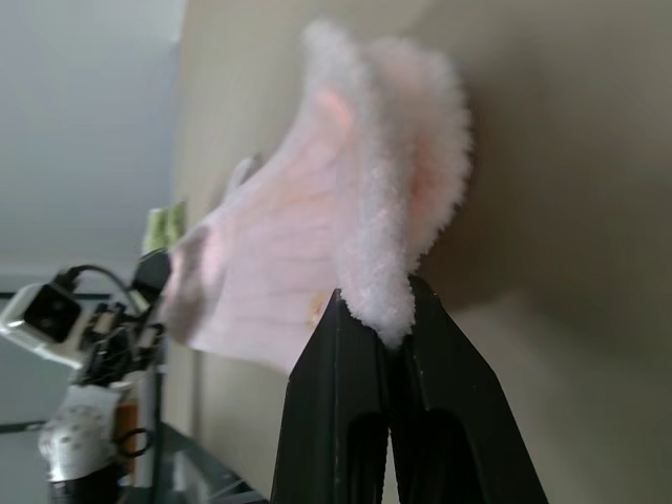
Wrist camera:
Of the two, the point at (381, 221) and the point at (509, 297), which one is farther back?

point at (509, 297)

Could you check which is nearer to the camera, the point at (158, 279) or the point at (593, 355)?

point at (593, 355)

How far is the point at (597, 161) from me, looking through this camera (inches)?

3.1

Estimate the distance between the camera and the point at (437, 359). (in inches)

2.5

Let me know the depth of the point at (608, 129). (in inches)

3.0

